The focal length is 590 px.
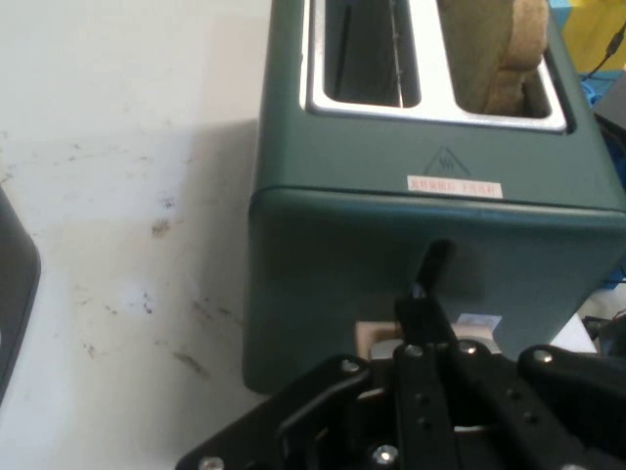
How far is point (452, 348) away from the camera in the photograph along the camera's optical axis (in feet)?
0.469

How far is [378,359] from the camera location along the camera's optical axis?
0.146 metres

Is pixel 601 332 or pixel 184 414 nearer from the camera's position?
pixel 184 414

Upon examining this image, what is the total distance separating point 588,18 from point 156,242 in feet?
3.087

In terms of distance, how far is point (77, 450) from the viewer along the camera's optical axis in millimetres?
279

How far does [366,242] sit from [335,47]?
17.4cm

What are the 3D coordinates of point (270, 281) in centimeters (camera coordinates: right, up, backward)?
(-1.6, -1.7, -21.3)

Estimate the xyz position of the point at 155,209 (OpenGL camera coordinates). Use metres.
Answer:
(-0.100, 0.016, -0.375)

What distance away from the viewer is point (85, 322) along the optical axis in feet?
1.053

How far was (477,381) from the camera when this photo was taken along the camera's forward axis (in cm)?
12.3

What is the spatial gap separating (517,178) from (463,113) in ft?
0.106

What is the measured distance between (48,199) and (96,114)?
0.273 ft

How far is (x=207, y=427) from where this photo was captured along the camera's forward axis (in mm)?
292

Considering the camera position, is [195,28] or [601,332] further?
[601,332]

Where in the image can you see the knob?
[374, 338]

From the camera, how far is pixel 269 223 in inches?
7.39

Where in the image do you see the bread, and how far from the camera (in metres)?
[498,49], 0.226 metres

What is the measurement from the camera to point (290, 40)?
229 millimetres

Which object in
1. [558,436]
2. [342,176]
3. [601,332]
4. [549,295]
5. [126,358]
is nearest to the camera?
[558,436]
